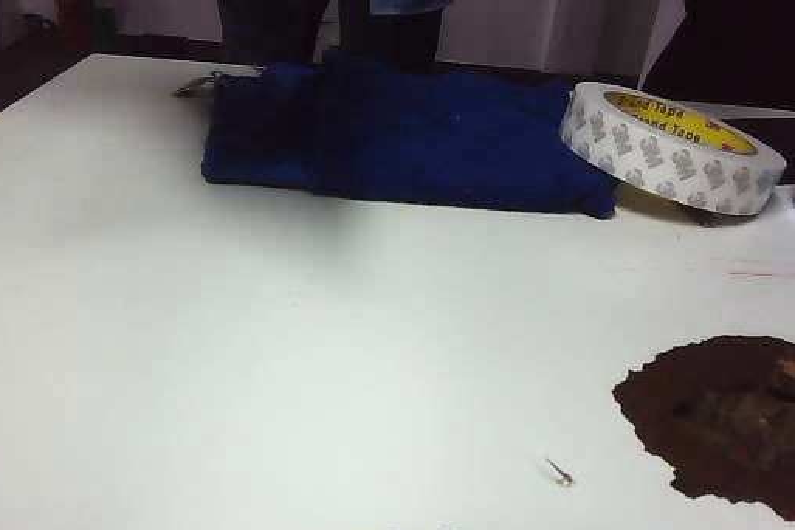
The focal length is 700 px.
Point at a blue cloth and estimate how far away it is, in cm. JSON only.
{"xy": [354, 127], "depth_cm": 36.5}
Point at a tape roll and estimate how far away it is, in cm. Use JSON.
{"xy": [659, 146], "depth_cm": 33.9}
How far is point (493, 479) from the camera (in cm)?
20.7
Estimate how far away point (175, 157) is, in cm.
37.9
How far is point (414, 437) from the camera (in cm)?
21.8
